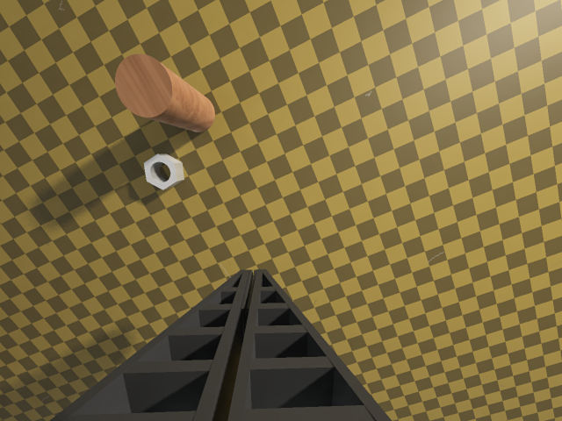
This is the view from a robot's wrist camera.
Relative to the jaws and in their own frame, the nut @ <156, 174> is 2.6 in to the left, 1.9 in up and 2.1 in forward.
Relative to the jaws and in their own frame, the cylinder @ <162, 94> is 1.3 in to the left, 3.2 in up and 0.2 in forward.
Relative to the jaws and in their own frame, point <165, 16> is 2.0 in to the left, 5.4 in up and 2.2 in forward.
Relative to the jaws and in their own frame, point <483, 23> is 5.0 in to the right, 5.2 in up and 1.9 in forward.
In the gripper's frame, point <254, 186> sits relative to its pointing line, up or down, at 1.6 in up.
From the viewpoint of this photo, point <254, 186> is 5.6 in away.
